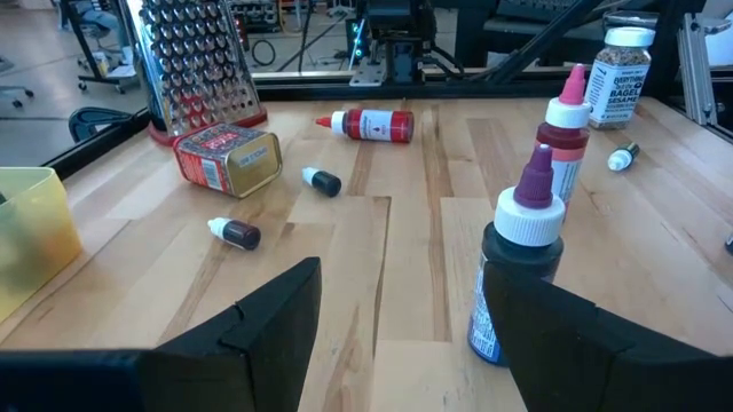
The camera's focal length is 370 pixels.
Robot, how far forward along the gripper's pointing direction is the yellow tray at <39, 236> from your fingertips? Looks like 13.9 cm.
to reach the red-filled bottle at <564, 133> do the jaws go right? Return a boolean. True
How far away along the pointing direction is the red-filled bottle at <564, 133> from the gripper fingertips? 16.3 cm along the approach axis.
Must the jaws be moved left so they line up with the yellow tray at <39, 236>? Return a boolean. True
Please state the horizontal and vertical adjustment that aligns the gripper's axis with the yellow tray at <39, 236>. Shift 24.4 cm left and 5.1 cm down.
